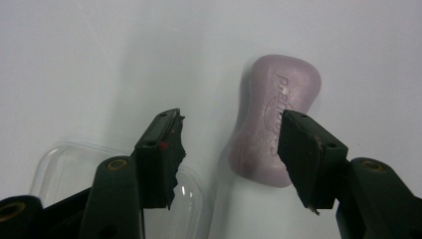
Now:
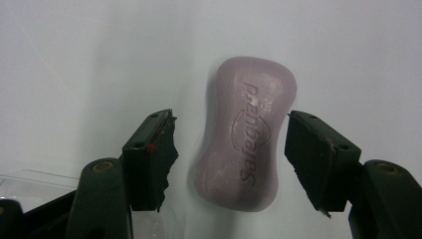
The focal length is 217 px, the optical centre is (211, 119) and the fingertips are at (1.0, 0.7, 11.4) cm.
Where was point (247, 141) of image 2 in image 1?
[277, 124]
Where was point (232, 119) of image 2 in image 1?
[265, 104]
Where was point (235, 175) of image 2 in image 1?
[266, 151]
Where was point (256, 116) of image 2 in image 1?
[286, 102]
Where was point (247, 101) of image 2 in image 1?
[279, 90]
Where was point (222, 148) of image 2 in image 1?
[255, 128]
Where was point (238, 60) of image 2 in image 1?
[271, 57]
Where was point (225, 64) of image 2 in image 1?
[260, 59]
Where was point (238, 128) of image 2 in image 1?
[270, 112]
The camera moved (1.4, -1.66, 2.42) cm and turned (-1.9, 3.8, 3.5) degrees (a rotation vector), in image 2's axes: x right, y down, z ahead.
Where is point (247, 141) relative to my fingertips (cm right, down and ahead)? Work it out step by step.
Same point in image 1: (277, 124)
Lens distortion: small
Without the rotation = (277, 124) rotated by (1.9, -3.8, -3.5) degrees = (262, 113)
Disparity in y = 113 - 141 = -28 px
Pixels from centre = 113 - 119 = -6 px
Depth = (focal length * move down - pixels from centre * move ahead) / disparity = (217 * (-1.66) - (-6) * 2.42) / (-28) = (-360.22 - (-14.52)) / (-28) = -345.7 / (-28) = 12.3 cm
Right of the camera = (x - centre x) * depth / focal length = (247 - 211) * 12.3 / 217 = 2.0 cm
Down from the camera = (y - centre y) * depth / focal length = (141 - 119) * 12.3 / 217 = 1.2 cm
From the fingertips = (right, down, depth) - fingertips = (2.0, 1.2, 12.3) - (1.0, 0.7, 11.4) = (1.0, 0.5, 0.9) cm
Between the fingers? maybe
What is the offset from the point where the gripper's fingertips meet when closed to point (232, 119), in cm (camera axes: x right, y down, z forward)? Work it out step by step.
Same point in image 1: (265, 104)
Lens distortion: small
Without the rotation = (265, 104) rotated by (1.9, -3.8, -3.5) degrees = (249, 94)
Disparity in y = 94 - 119 = -25 px
Pixels from centre = 94 - 119 = -25 px
Depth = (focal length * move down - pixels from centre * move ahead) / disparity = (217 * (-1.66) - (-25) * 2.42) / (-25) = (-360.22 - (-60.5)) / (-25) = -299.72 / (-25) = 12.0 cm
Right of the camera = (x - centre x) * depth / focal length = (232 - 211) * 12.0 / 217 = 1.2 cm
Down from the camera = (y - centre y) * depth / focal length = (119 - 119) * 12.0 / 217 = 0.0 cm
From the fingertips = (right, down, depth) - fingertips = (1.2, 0.0, 12.0) - (1.0, 0.7, 11.4) = (0.2, -0.7, 0.6) cm
Between the fingers? maybe
